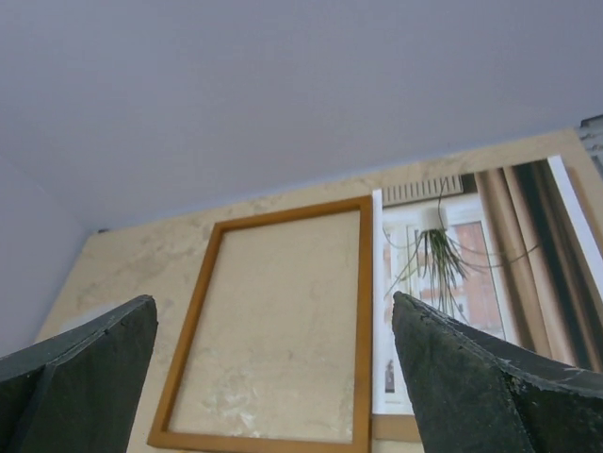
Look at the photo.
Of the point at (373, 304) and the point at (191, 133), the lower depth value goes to the point at (373, 304).
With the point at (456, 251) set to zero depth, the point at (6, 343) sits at twenty centimetres.
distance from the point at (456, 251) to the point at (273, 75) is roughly forty-one centimetres
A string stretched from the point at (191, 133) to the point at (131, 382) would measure seventy-four centimetres.
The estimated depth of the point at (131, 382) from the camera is twelve centimetres.
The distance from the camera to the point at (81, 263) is ninety-nine centimetres.
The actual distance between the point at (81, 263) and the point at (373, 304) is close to seventy-six centimetres.
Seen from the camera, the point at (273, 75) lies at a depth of sixty-nine centimetres.
